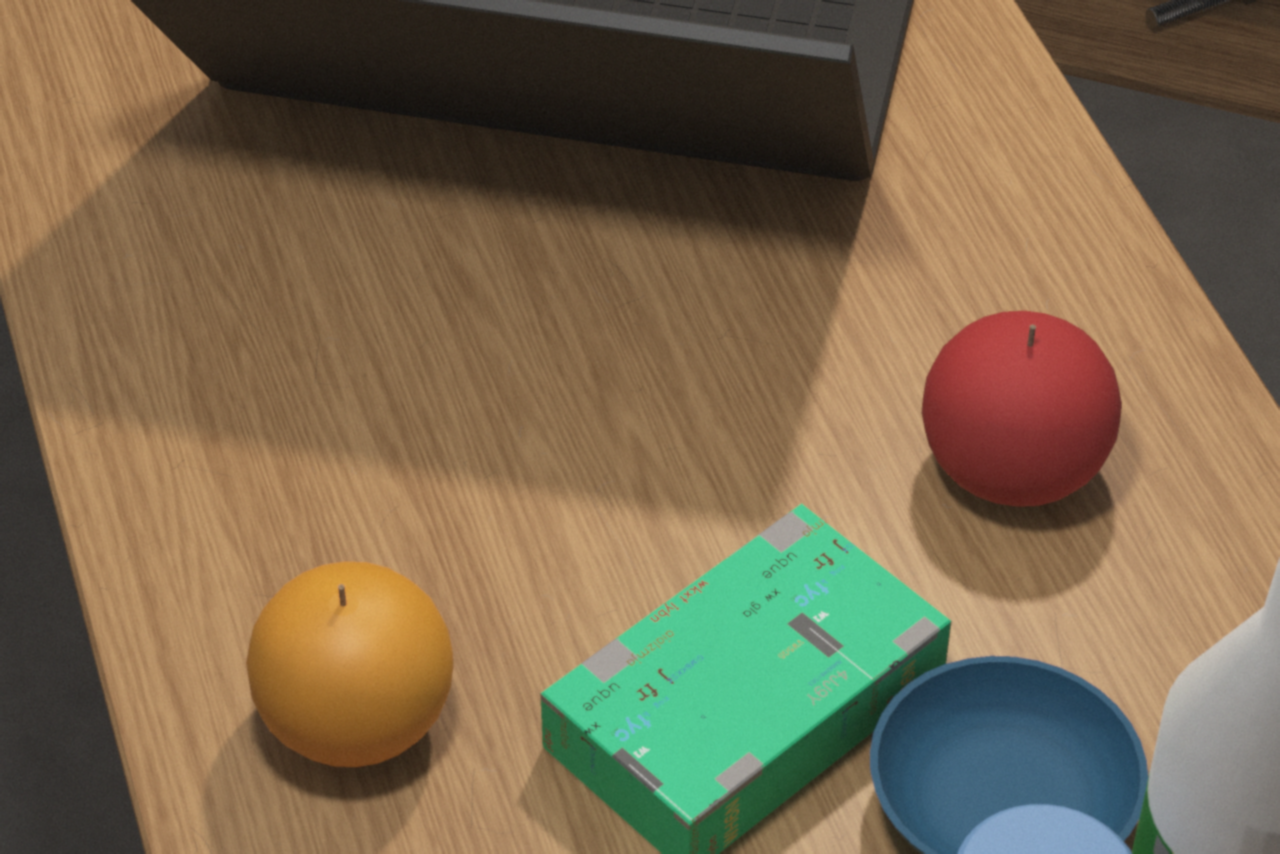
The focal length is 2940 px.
Input: How do the point at 649,5 and the bowl located at 1002,750 compare, which is closer to the camera?
Output: bowl located at 1002,750
Input: Camera distance of the box located at 742,685, in mm? No need to be exact. Number only.
Output: 1114
Input: Distance from the point at 985,494 to the bowl located at 1002,750, in mm? No need to be exact. Number only.
Output: 116
Input: is the point at 985,494 behind the point at 1163,829 depth-wise
Output: Yes
Input: How much more depth does the point at 443,103 have than the point at 941,619, in mm? No need to be exact. Number only.
Output: 218
Input: Less than 2000 mm from the camera: is that where the point at 921,141 is?
Output: Yes
Input: Can you tell how far the point at 140,353 is from the camera, in mm? No need to be exact. Number only.
Output: 1281
